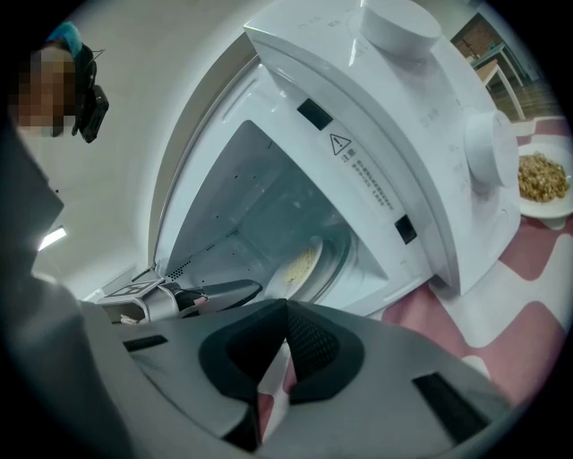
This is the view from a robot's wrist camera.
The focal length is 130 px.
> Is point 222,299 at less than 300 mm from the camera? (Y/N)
Y
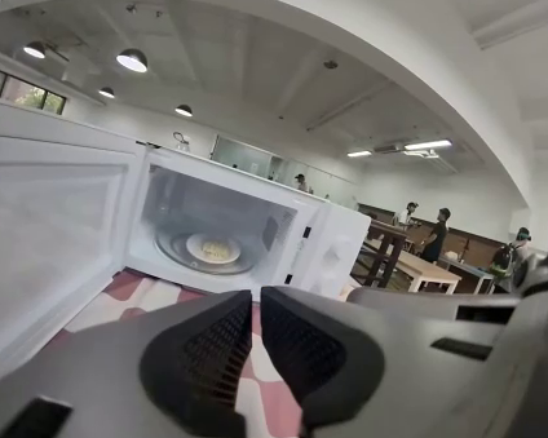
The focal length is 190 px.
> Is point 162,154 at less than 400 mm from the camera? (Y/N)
Y
